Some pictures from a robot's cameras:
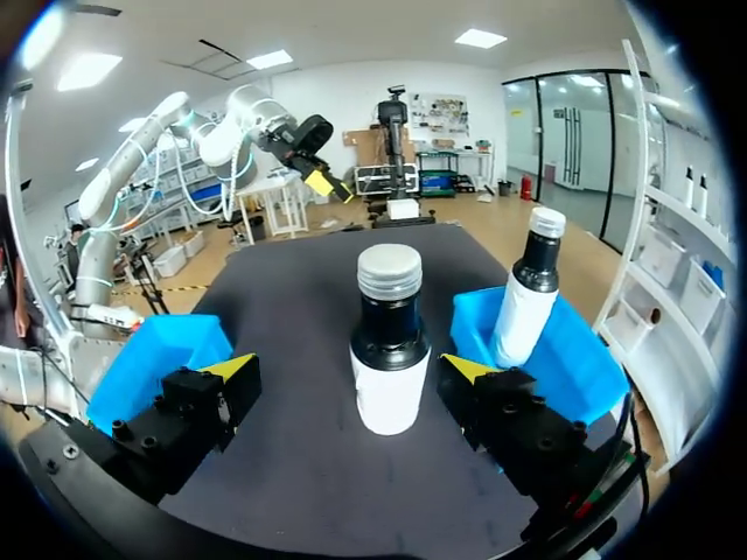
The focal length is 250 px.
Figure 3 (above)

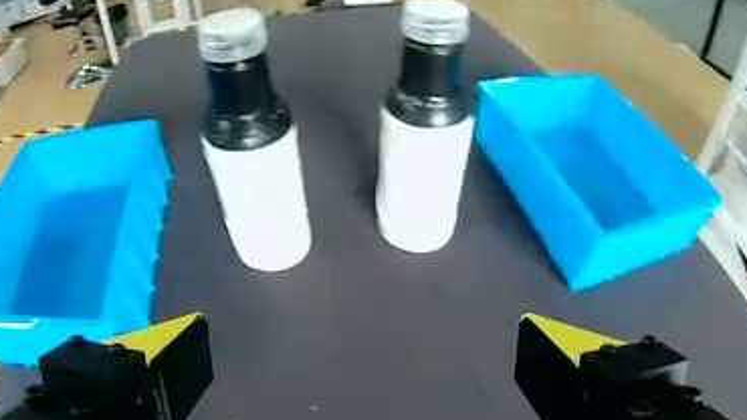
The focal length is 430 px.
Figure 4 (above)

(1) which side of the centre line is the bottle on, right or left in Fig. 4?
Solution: Left.
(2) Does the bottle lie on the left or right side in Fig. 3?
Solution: Right.
